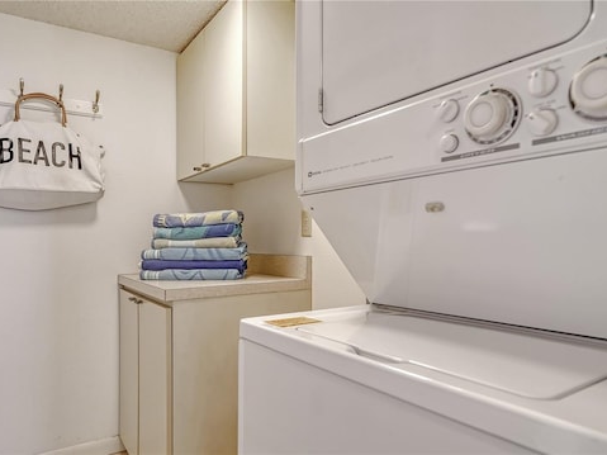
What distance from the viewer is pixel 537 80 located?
0.60 metres

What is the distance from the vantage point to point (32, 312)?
1.91 metres

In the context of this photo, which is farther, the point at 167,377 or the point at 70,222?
the point at 70,222

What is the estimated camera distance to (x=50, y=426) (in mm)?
1938

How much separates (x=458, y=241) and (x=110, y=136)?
193cm

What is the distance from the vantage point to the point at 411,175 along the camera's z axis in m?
0.77

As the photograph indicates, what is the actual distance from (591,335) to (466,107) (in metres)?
0.41

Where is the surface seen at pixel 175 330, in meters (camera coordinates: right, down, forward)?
(-0.48, 0.39, 1.53)

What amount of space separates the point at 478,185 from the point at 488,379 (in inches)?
12.2

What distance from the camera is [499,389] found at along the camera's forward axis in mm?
499

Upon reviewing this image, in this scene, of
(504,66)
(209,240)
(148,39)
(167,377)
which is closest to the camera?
(504,66)

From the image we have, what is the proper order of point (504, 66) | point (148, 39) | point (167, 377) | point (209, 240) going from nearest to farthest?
point (504, 66)
point (167, 377)
point (209, 240)
point (148, 39)

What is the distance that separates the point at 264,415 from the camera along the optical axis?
79 cm

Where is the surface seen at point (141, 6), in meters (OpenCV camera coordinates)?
(-0.74, -1.00, 1.83)

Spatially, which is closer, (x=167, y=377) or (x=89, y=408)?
(x=167, y=377)

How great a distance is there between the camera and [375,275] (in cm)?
102

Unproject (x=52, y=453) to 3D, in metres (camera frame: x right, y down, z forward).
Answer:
(-1.23, 1.10, 1.93)

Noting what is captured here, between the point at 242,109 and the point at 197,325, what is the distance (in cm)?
87

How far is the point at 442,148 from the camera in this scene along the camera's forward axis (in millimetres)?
711

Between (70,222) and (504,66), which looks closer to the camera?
(504,66)

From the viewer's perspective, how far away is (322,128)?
94 cm

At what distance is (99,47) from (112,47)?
0.21ft

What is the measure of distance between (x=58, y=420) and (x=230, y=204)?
1435mm
